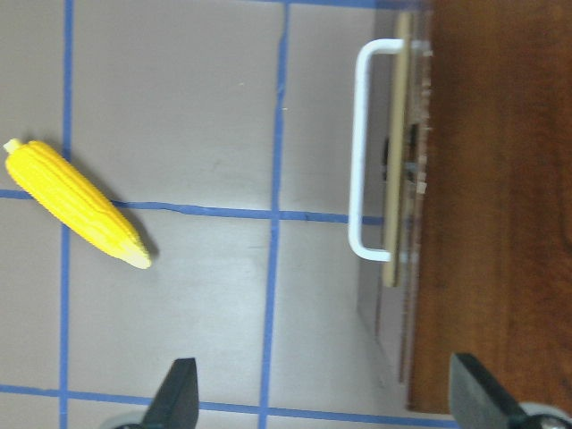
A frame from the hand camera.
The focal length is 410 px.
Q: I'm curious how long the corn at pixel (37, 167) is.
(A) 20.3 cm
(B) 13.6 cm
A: A
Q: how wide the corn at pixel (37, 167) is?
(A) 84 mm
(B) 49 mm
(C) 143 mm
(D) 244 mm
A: B
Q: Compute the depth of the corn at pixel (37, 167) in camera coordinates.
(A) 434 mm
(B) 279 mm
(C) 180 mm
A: A
